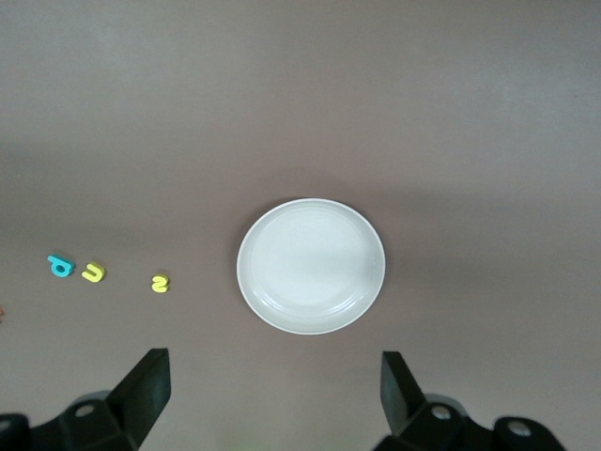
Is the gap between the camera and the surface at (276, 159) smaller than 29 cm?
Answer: No.
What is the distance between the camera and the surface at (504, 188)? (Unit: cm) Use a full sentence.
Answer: The surface at (504, 188) sits 48.6 cm from the camera.
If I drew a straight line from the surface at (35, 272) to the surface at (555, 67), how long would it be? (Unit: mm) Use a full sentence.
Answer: Measured point to point, the surface at (35, 272) and the surface at (555, 67) are 732 mm apart.
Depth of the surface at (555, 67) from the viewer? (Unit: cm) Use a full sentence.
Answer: Seen from the camera, the surface at (555, 67) lies at a depth of 44.3 cm.
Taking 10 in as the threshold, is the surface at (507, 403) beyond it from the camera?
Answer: Yes.
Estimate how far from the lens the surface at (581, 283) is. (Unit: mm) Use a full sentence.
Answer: From where the picture was taken, the surface at (581, 283) is about 533 mm away.
